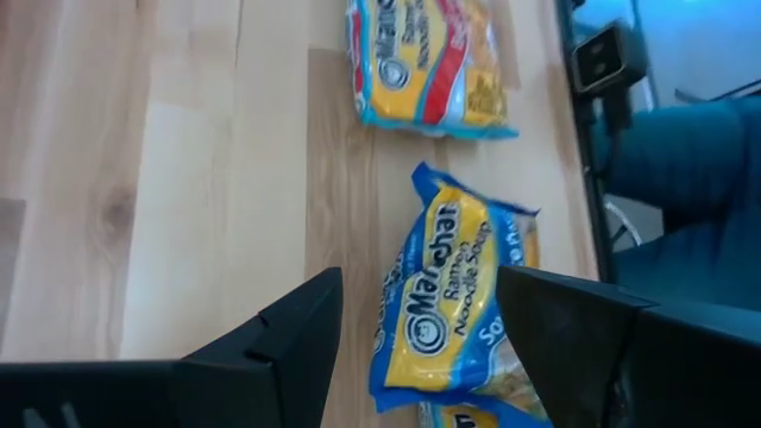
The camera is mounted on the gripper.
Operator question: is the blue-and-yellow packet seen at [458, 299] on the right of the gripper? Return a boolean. true
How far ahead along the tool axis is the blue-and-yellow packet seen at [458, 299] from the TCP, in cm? 7.9 centimeters
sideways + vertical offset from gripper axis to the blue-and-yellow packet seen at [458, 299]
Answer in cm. right 2.8 centimeters; down 5.4 centimeters
